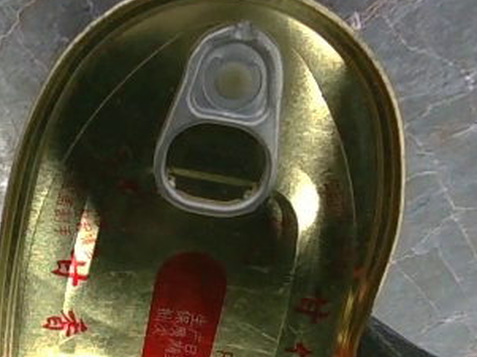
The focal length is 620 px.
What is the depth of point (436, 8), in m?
0.134
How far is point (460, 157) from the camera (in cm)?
14.8
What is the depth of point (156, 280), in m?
0.119
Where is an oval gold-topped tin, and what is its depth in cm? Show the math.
Location: (202, 214)
Edges: (0, 241), (356, 346)
Span in the image = sqrt((356 - 0)**2 + (346 - 241)**2) = 371 px
True span ~ 7.1 cm
Depth = focal length * true span / span in the image = 620 * 7.1 / 371 = 11.9 cm
